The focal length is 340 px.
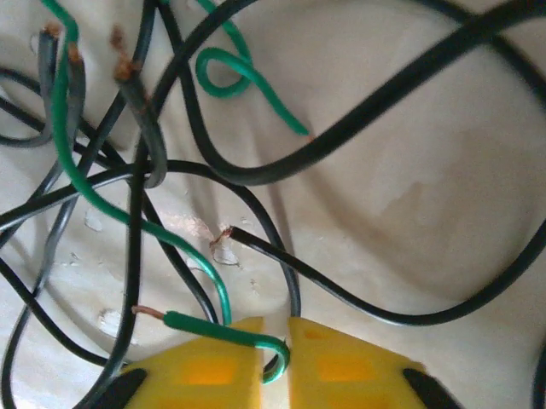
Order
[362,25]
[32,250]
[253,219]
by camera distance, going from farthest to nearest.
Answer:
[32,250] > [253,219] > [362,25]

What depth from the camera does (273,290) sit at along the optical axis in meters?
0.11

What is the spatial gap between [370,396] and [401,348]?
0.05 metres

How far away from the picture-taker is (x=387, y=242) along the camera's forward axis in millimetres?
93

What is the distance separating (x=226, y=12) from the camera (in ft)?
0.26

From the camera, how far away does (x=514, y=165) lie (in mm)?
80

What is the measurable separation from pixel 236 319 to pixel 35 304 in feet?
0.26

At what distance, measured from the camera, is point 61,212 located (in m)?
0.11

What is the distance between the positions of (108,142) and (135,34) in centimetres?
3.2

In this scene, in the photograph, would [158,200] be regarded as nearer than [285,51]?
No

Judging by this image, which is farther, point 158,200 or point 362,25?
point 158,200

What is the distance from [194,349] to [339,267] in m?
0.05

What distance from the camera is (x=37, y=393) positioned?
5.84 inches

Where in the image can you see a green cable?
[222, 334]

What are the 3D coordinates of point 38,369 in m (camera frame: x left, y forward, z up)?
(0.101, 0.143, -0.070)

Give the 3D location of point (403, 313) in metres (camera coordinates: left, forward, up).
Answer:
(-0.038, 0.099, -0.031)

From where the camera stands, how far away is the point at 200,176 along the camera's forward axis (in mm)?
99

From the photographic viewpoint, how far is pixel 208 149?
0.240ft
